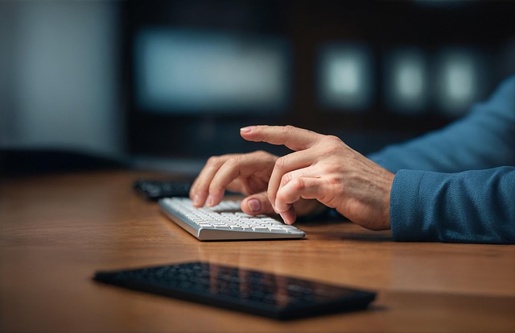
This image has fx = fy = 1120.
**Question:** Looking at this photo, what's the depth of the white keyboard at (225, 222) (inches)?
**Answer:** about 45.6 in

